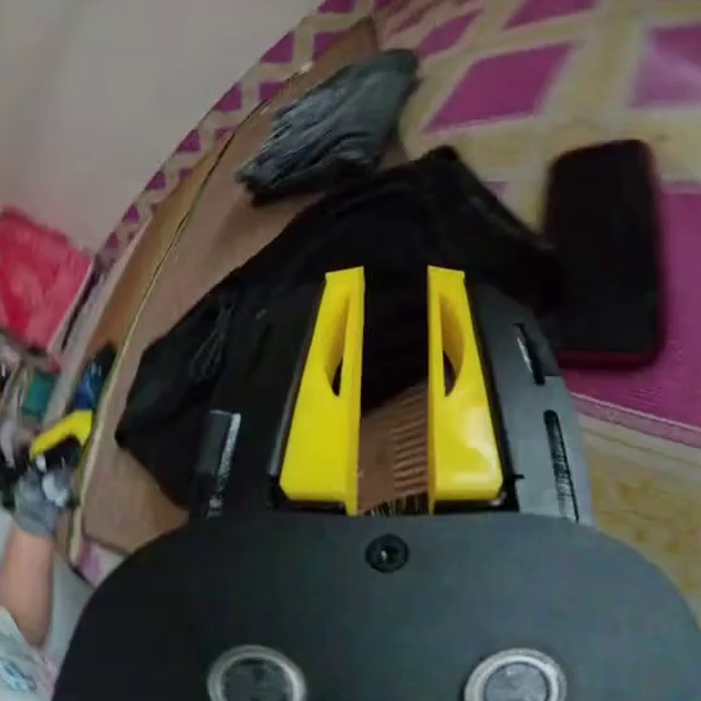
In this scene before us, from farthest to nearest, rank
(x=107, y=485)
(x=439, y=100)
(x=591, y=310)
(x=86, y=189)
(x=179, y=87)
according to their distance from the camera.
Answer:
(x=86, y=189), (x=179, y=87), (x=107, y=485), (x=439, y=100), (x=591, y=310)

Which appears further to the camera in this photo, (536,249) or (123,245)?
(123,245)

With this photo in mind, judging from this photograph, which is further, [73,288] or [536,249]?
[73,288]

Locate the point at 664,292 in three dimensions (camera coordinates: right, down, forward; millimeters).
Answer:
(201, -28, 177)

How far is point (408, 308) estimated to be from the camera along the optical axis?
0.29m

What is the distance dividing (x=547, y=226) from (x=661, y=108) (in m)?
0.18

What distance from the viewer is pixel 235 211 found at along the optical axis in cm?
84.0

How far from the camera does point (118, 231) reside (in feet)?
7.87

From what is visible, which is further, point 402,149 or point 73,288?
point 73,288

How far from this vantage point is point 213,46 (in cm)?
139.2

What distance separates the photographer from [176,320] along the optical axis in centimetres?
76.2

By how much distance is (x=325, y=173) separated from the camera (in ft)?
1.55

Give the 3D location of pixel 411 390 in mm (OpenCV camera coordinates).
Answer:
(48, 33, 288)

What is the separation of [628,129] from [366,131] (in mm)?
347

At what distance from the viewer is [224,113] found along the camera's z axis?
1700mm

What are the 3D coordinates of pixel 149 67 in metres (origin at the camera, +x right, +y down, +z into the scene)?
(-1.197, -1.472, 1.458)

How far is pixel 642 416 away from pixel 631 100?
0.31 m

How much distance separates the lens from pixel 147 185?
209.2 cm

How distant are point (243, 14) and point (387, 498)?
6.797ft

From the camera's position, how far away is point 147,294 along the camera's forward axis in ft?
3.64

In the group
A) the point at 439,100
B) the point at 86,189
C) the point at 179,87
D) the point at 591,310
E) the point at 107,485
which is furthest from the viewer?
the point at 86,189

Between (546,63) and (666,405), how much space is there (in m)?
0.45

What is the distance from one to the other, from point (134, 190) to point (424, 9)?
7.207 feet
